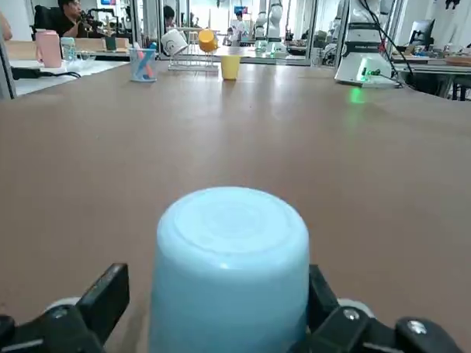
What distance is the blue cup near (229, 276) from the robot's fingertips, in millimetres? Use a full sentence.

The separation between the fingertips and the blue cup near (229, 276) measures 64 mm.

